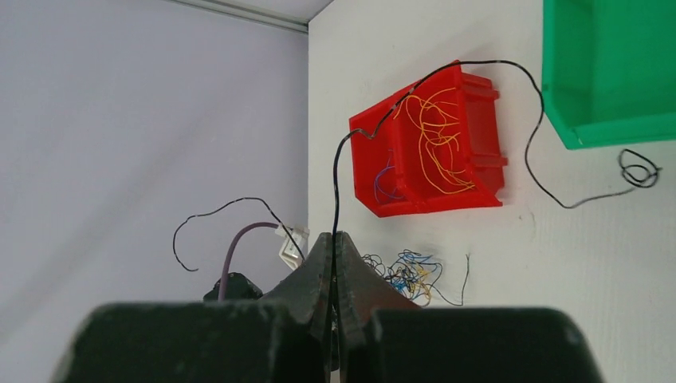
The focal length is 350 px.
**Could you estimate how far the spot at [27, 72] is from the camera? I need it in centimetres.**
Somewhere near 69.0 centimetres.

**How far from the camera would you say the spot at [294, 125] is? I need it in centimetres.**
96.2 centimetres or so.

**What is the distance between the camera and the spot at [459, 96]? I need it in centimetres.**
The camera is 40.6 centimetres from the spot at [459, 96].

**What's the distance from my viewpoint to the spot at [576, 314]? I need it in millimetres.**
Somewhere near 372 millimetres.

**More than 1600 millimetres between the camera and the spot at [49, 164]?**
Nope

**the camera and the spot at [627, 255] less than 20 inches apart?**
Yep

